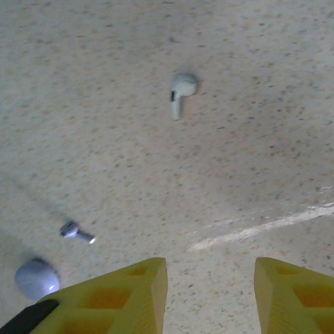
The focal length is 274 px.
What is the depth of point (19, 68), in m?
0.226
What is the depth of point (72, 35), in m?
0.203
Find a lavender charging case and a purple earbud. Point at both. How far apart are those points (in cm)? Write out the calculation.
Lavender charging case: pixel (37, 277), depth: about 28.9 cm
Purple earbud: pixel (76, 232), depth: about 26.7 cm
Gap in the image plane: about 7.6 cm
Depth gap = 28.9 - 26.7 = 2.2 cm
Distance = sqrt(gap in the image plane^2 + depth gap^2) = sqrt(7.6^2 + 2.2^2) = 7.9 cm
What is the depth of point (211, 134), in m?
0.199
